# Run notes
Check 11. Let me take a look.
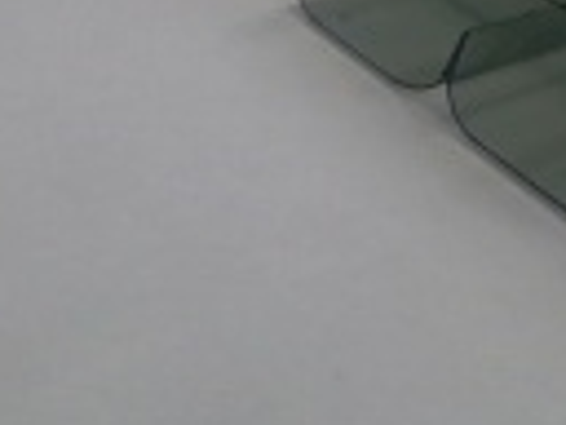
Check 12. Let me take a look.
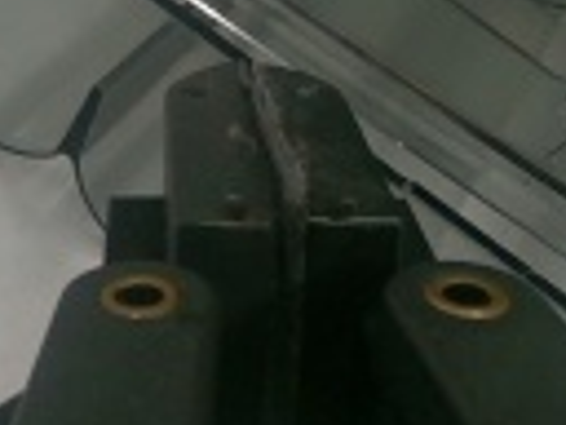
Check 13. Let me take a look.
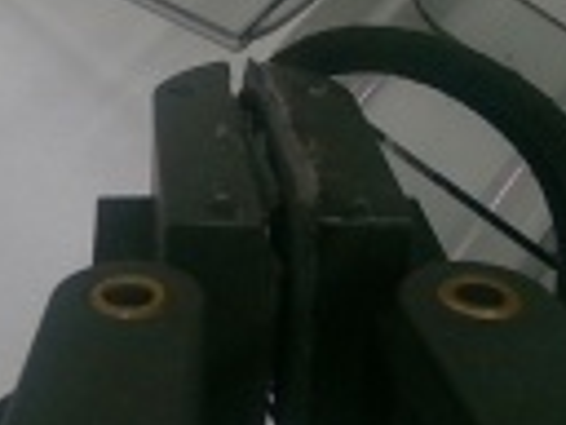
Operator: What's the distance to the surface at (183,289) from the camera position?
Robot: 7.5 centimetres
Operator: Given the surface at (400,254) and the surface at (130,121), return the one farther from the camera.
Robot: The surface at (130,121)
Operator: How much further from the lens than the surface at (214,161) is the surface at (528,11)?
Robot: 15.0 centimetres
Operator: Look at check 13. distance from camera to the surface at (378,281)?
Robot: 8.4 centimetres
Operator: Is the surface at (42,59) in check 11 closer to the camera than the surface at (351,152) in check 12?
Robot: No
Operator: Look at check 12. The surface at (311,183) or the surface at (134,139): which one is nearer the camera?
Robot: The surface at (311,183)
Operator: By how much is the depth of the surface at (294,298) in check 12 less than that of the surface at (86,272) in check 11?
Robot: 10.2 centimetres
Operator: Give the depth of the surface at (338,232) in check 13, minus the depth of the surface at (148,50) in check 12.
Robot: -2.7 centimetres
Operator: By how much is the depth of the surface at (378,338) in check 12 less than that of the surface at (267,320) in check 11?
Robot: 11.1 centimetres
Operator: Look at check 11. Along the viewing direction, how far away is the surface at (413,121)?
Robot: 25.7 centimetres
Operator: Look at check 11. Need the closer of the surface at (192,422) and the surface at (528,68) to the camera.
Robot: The surface at (192,422)
